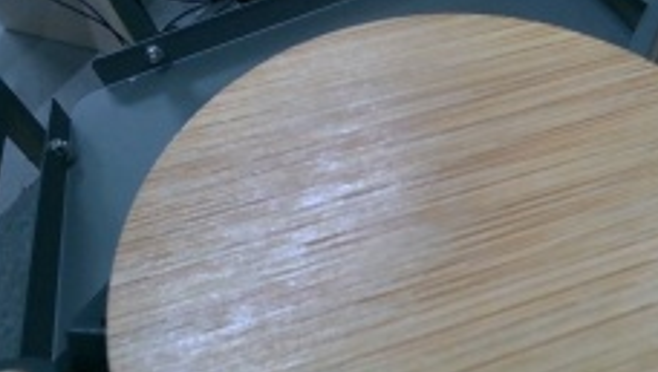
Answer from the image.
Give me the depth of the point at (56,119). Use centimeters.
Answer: 35.3 cm
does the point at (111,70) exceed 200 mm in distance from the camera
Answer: Yes
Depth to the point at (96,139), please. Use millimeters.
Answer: 355 mm
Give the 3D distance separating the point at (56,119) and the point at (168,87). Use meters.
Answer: 0.062 m
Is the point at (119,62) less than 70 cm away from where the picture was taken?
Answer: Yes
